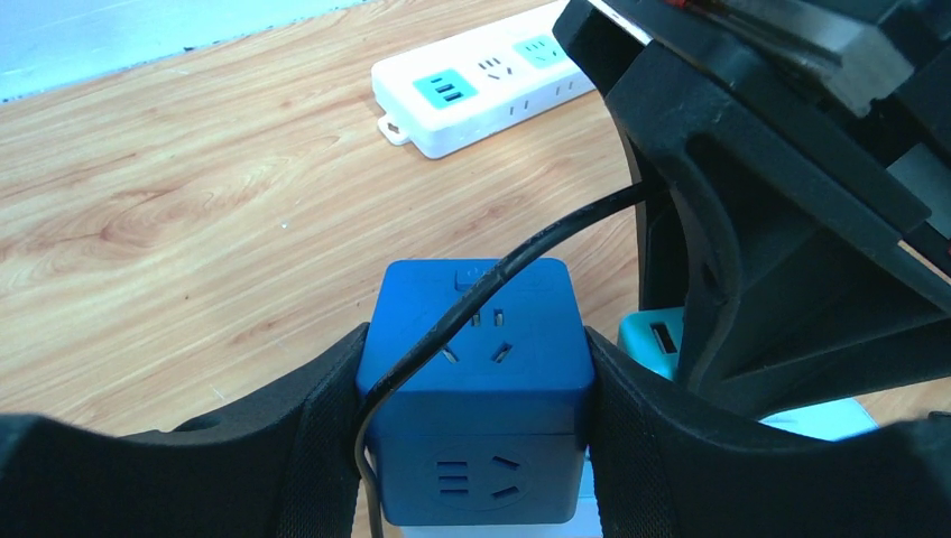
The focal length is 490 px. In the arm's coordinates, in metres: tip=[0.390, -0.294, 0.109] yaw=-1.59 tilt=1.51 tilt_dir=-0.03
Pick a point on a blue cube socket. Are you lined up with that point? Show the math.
Blue cube socket: pixel (477, 381)
Where the gripper would land, going straight down: (481, 334)
Offset right in the image ≈ -0.002 m
Offset up in the image ≈ -0.026 m
Image right, in the arm's axes = (cos(yaw), sin(yaw)) = (cos(-1.59), sin(-1.59)) = (-0.019, -1.000)
Image up, in the arm's axes = (-sin(yaw), cos(yaw)) = (1.000, -0.019)
Move = offset right · image right + offset up · image up = -0.002 · (-0.019, -1.000) + (-0.026) · (1.000, -0.019) = (-0.026, 0.002) m
Goal = tip + move = (0.390, -0.294) + (-0.026, 0.002) = (0.364, -0.292) m
Distance to move = √((-0.026)² + 0.002²) = 0.026 m
Lined up (within 0.02 m)? 0.026 ≥ 0.02, so no
